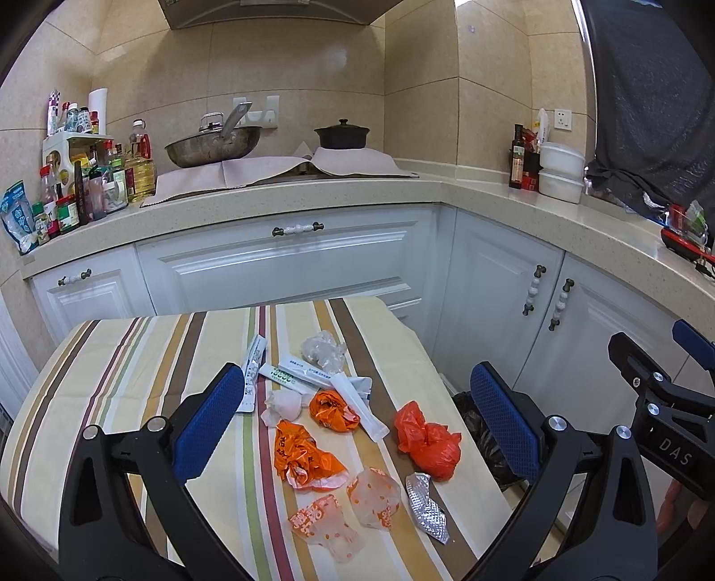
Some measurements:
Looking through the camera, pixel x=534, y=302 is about 518 mm away.
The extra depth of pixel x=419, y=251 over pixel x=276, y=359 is 400 mm.
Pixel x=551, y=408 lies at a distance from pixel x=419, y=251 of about 569 mm.
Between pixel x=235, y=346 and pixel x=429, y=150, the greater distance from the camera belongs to pixel x=429, y=150.
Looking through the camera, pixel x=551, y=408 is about 488 mm away.
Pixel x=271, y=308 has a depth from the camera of 523 mm.
